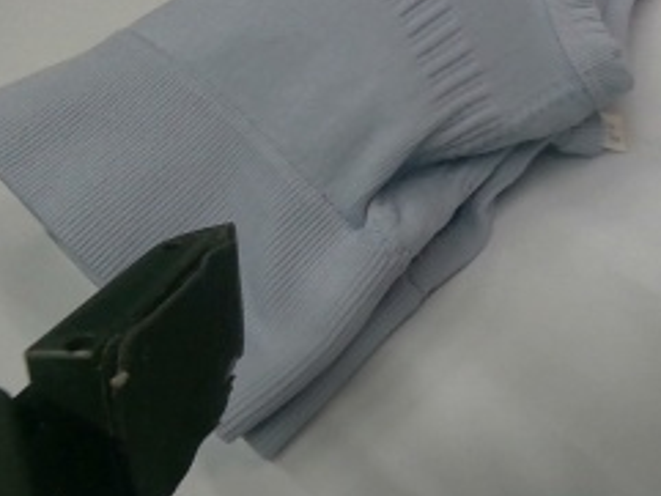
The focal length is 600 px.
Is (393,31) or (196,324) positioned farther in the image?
(393,31)

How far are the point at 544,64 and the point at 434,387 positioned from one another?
95 millimetres

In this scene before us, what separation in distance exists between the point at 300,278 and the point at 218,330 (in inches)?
2.96

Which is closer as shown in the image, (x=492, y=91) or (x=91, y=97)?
(x=492, y=91)

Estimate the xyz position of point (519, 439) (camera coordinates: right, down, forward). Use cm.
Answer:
(4.2, 4.3, 13.0)

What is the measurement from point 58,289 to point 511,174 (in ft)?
0.475

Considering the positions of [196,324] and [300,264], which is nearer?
[196,324]

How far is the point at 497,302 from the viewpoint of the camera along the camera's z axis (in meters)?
0.155

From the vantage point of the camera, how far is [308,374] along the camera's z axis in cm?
14.7

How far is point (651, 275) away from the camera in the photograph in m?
0.148

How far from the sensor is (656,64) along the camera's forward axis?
0.203 meters

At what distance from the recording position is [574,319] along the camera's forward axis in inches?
5.74

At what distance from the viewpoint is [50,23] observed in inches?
13.58

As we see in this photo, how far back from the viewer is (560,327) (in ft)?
0.477

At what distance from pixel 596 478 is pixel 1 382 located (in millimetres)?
158

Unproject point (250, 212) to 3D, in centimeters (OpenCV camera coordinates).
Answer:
(-2.1, -1.0, 16.7)

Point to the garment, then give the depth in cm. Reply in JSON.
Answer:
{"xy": [379, 127], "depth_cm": 16.2}

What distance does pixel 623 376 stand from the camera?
5.21 inches
